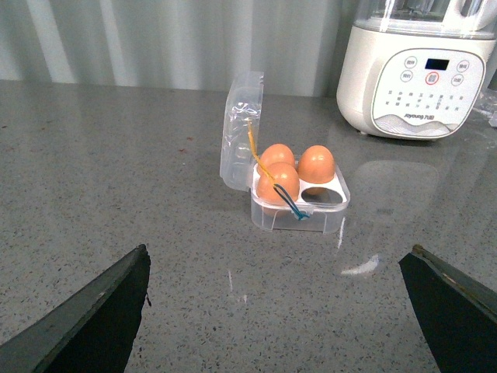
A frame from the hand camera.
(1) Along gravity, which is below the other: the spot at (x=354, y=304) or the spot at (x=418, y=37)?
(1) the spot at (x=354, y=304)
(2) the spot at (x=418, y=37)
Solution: (1) the spot at (x=354, y=304)
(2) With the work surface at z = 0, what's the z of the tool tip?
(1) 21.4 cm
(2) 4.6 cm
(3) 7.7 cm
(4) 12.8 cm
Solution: (4) 12.8 cm
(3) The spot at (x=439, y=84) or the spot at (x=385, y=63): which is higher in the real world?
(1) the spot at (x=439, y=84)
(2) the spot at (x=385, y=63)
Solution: (2) the spot at (x=385, y=63)
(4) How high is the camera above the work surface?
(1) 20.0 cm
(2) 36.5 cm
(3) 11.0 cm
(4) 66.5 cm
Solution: (1) 20.0 cm
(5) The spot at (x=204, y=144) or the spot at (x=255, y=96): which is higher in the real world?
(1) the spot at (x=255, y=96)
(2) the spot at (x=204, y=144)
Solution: (1) the spot at (x=255, y=96)
